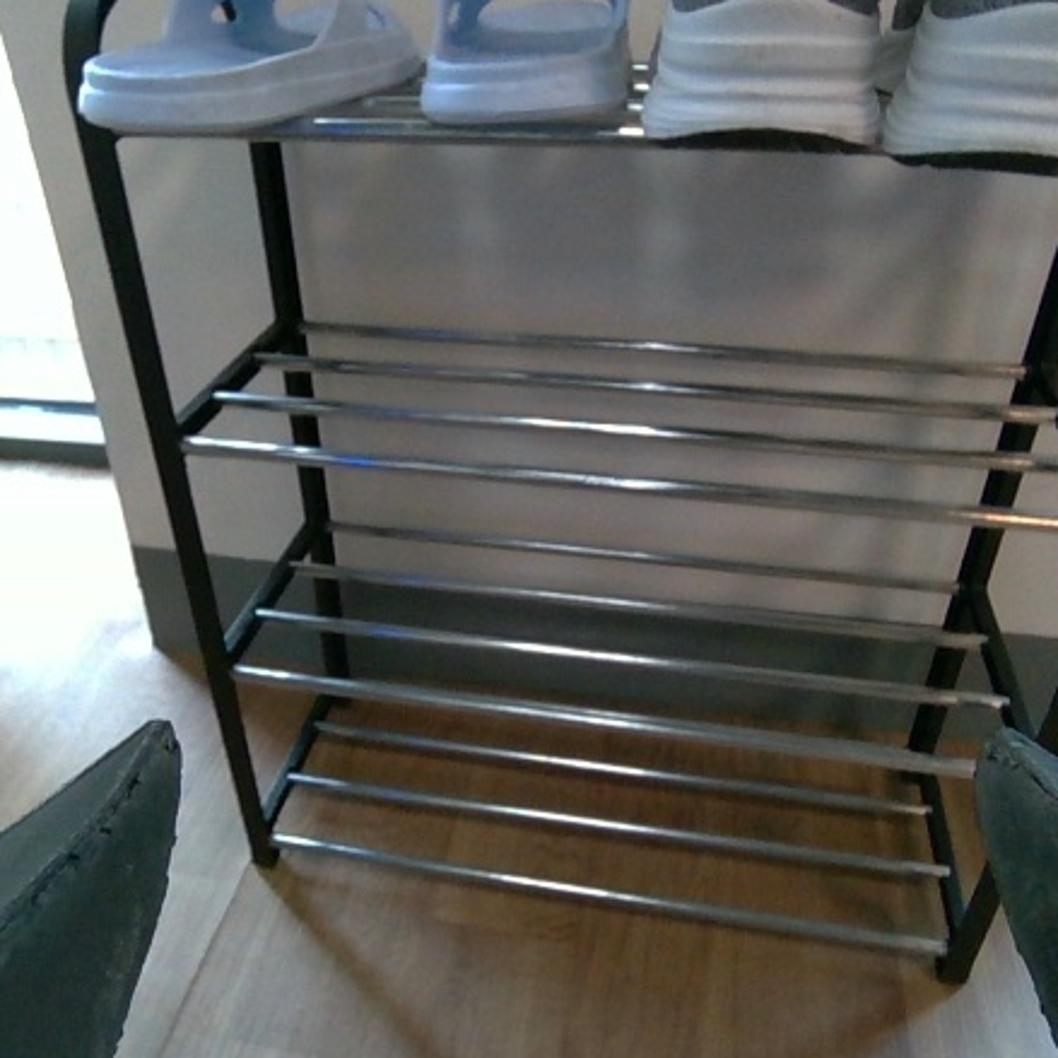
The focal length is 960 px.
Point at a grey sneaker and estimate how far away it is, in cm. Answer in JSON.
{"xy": [770, 34], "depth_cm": 37.5}
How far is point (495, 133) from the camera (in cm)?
44.7
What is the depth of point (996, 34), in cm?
34.8
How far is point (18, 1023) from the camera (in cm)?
7.1
